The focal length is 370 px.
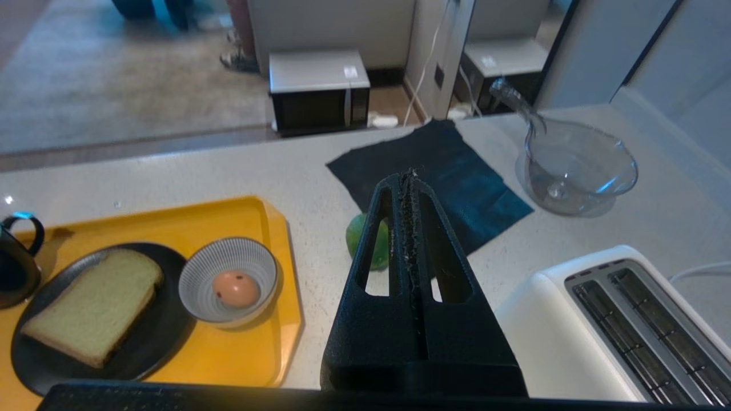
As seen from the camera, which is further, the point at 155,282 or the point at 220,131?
the point at 220,131

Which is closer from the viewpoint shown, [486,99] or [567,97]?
[567,97]

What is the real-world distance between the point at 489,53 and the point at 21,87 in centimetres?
275.2

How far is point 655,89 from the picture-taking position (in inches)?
29.51

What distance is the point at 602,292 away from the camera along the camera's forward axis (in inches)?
13.30

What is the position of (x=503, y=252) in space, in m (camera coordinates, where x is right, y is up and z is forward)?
(0.207, -0.067, 0.548)

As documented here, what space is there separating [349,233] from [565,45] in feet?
2.849

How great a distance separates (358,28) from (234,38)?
42.64 inches

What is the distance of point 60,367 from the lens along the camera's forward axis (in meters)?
0.409

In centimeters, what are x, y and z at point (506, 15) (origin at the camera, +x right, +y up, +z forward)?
(82.8, 113.1, 213.7)

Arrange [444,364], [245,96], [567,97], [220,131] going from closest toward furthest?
[444,364]
[567,97]
[220,131]
[245,96]

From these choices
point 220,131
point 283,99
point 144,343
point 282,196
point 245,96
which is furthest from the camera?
point 245,96

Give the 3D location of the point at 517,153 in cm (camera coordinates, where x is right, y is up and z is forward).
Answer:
(28.5, 10.2, 68.8)

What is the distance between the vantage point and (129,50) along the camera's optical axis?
2475 mm

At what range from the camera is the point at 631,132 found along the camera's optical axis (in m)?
0.761

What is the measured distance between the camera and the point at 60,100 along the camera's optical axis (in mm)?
2085

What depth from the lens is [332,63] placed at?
193.3 cm

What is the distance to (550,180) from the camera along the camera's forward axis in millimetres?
548

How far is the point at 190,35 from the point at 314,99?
1489 mm

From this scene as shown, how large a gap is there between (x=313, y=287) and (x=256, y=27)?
1745 mm

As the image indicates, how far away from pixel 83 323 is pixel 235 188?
268mm

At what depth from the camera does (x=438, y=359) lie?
0.071 m

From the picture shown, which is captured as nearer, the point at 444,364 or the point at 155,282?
the point at 444,364
